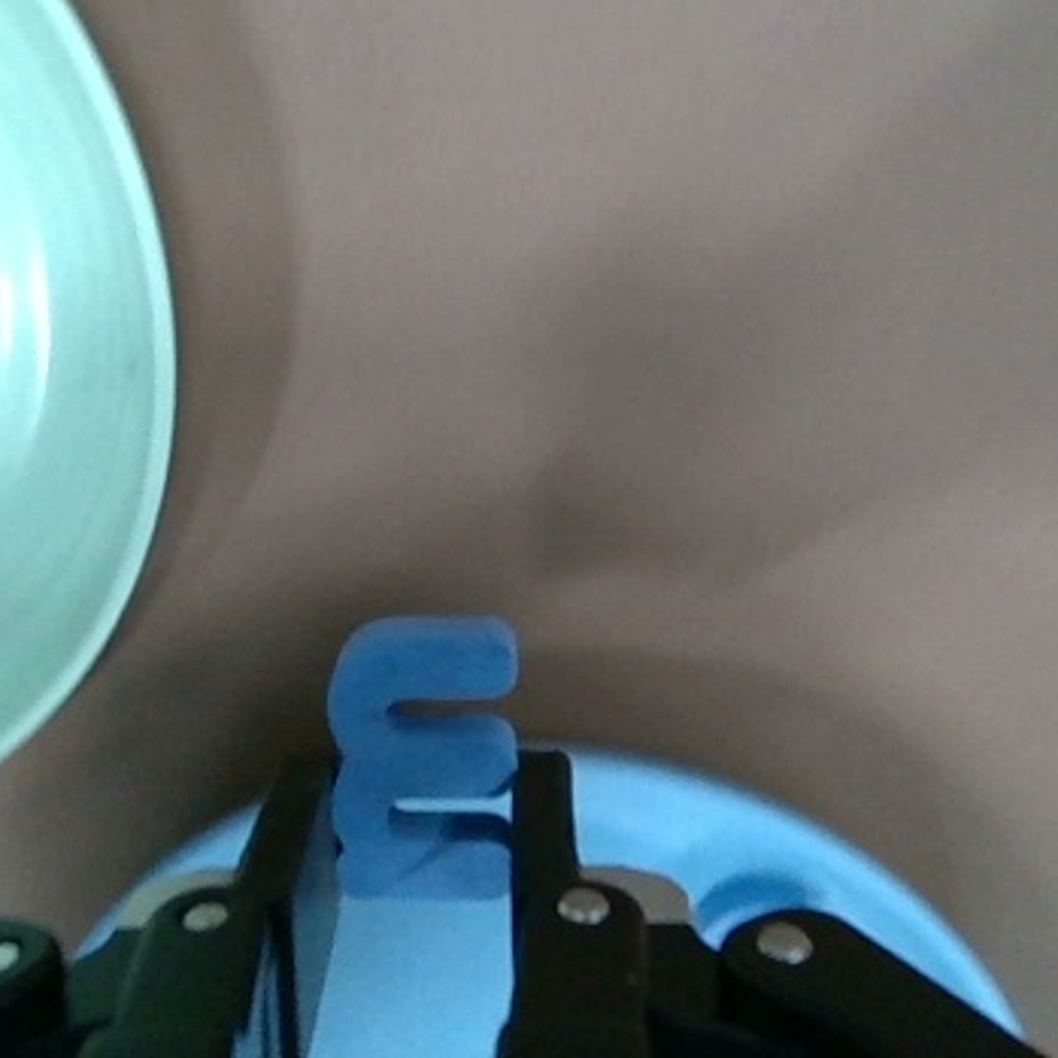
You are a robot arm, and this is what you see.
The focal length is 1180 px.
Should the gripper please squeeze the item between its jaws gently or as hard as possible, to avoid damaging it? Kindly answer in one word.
Gently

the blue letter at pixel (422, 747), width
(Unit: centimeters) Reply in plain English.
Around 2.3 cm across.

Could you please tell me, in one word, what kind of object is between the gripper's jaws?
Letter

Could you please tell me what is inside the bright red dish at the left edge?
The dish there is pale green, not red.

